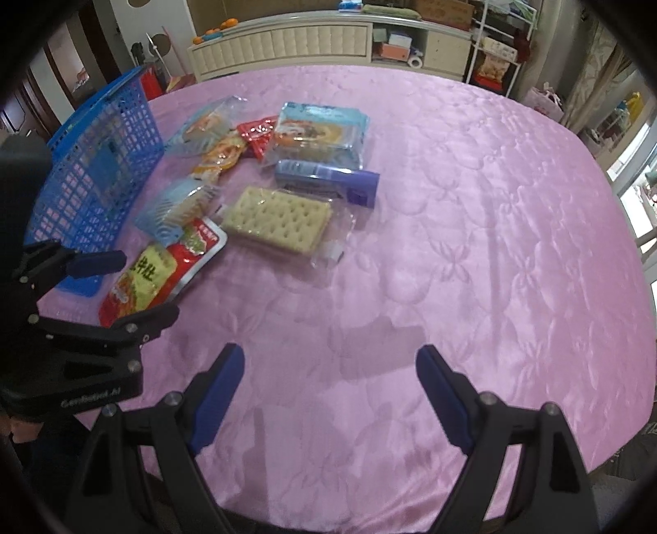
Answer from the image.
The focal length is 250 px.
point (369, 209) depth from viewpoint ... 0.179 meters.
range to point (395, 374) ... 0.134 meters.
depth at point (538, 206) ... 0.176 meters.
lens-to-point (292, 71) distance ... 0.304 meters.
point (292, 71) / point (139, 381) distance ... 0.448 meters.
